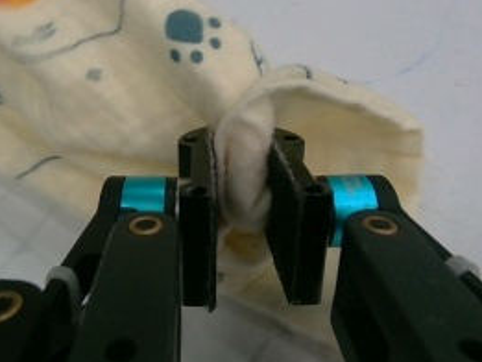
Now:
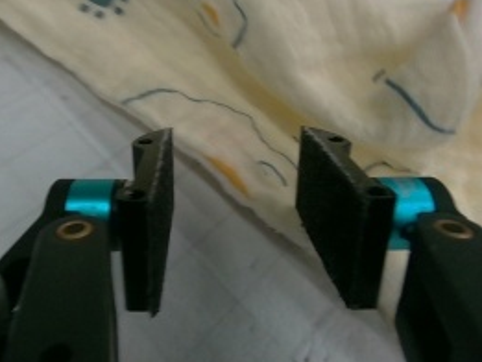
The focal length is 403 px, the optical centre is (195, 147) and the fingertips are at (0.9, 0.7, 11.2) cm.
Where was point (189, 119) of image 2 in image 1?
[81, 184]
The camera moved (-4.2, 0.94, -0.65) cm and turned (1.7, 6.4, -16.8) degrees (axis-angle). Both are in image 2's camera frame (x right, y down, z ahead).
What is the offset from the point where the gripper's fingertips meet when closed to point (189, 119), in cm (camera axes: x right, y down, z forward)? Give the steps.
Match in image 1: (81, 184)
Lens distortion: small
Corrected for the turn = (81, 184) rotated by (-1.7, -6.4, 16.8) degrees = (23, 155)
Shift in x = 23 - 189 = -166 px
Pixels from centre = 23 - 195 = -172 px
Depth = (focal length * move right - pixels from centre * move ahead) / shift = (403 * (-4.2) - (-172) * (-0.65)) / (-166) = (-1692.6 - 111.8) / (-166) = -1804.4 / (-166) = 10.9 cm
Right of the camera = (x - centre x) * depth / focal length = (189 - 195) * 10.9 / 403 = -0.2 cm
Down from the camera = (y - centre y) * depth / focal length = (119 - 147) * 10.9 / 403 = -0.8 cm
From the fingertips = (right, down, depth) - fingertips = (-0.2, -0.8, 10.9) - (0.9, 0.7, 11.2) = (-1.1, -1.5, -0.3) cm
Between the fingers? maybe
